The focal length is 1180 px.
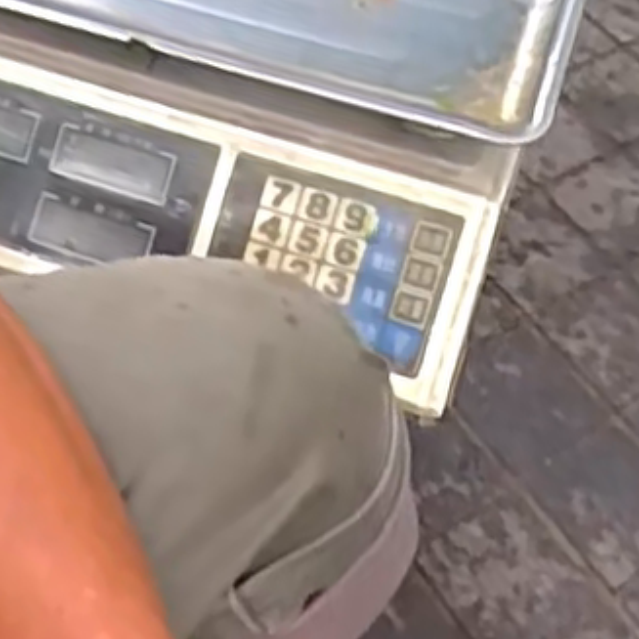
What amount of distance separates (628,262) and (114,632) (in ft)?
2.74

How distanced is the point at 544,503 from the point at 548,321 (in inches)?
6.69

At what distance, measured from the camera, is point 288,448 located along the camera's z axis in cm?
37.1

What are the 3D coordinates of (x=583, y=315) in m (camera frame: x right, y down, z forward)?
(0.222, -0.005, 1.028)

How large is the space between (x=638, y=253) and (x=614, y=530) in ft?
0.89

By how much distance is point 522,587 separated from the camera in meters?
0.88

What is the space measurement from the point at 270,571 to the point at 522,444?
1.892 feet

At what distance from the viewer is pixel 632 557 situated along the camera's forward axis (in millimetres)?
905

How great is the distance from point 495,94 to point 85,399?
257 mm

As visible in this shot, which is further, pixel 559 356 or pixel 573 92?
pixel 573 92

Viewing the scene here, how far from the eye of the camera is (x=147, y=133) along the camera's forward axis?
0.54m

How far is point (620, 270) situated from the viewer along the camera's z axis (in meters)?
1.06

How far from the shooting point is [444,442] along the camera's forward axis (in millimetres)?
938

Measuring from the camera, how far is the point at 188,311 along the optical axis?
38.2 cm

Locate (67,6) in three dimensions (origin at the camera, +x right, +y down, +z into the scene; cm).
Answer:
(-11.7, -14.5, 53.3)

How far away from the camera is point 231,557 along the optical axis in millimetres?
382

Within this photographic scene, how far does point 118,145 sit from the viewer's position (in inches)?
21.43

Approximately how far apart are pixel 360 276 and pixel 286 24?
0.419 feet

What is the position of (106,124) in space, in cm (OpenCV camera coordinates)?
(-10.1, -9.2, 54.7)
